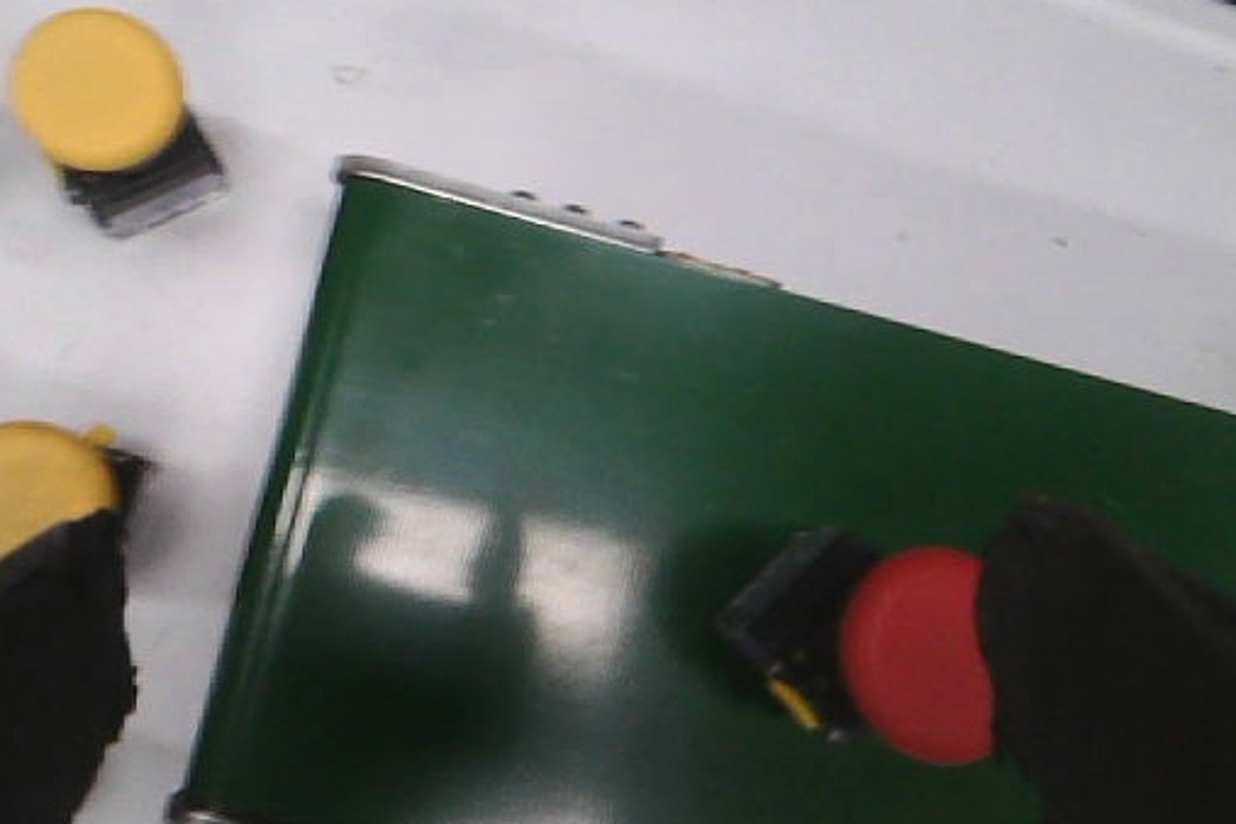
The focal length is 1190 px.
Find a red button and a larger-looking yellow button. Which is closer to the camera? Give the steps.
Red button: pixel (915, 666), depth ≈ 21.0 cm
Larger-looking yellow button: pixel (15, 481), depth ≈ 25.5 cm
Compare the depths: 21.0 < 25.5
Answer: red button
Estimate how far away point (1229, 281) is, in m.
0.400
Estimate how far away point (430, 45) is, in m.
0.365
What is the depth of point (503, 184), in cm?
36.2
